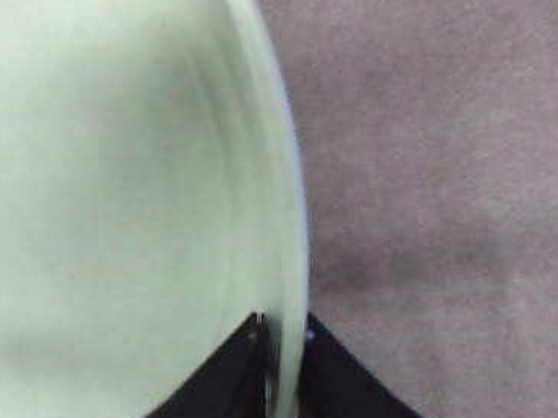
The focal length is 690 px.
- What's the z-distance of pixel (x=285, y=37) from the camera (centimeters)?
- 32.6 centimeters.
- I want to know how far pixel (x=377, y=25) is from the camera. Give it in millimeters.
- 305 millimeters.
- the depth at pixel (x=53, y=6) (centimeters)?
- 15.3 centimeters.
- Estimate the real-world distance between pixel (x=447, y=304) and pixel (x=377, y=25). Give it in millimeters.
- 127 millimeters.
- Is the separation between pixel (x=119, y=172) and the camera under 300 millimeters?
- Yes.
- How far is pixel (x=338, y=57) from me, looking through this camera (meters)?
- 0.315 meters.
